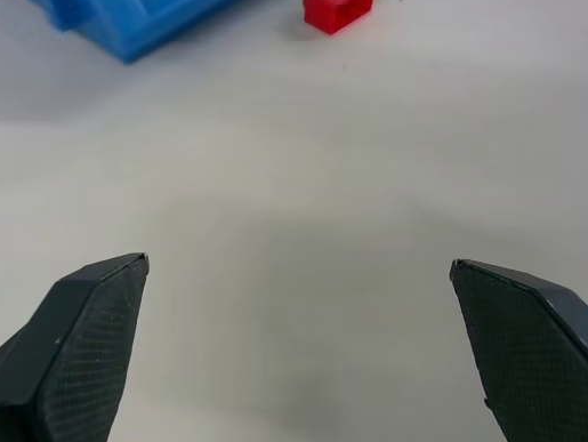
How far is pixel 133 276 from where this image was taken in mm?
88

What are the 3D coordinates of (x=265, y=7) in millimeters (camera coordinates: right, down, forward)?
(-16, -117, 250)

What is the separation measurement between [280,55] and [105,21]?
83 millimetres

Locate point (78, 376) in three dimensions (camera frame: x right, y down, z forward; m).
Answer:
(-0.032, 0.023, 0.063)

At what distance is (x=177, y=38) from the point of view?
0.237m

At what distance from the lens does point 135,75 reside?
21.9cm

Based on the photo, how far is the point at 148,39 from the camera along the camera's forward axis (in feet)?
0.700

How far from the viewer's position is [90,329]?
2.64 inches

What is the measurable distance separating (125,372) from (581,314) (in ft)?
0.260

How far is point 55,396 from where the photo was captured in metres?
0.057

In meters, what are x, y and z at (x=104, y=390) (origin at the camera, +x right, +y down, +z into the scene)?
(-0.032, 0.028, 0.072)

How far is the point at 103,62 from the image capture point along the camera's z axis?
8.93 inches

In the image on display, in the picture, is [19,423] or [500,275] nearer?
[19,423]

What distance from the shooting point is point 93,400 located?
6.7 centimetres

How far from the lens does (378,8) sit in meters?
0.251

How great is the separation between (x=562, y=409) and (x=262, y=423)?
7.1cm

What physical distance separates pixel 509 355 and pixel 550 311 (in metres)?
0.012
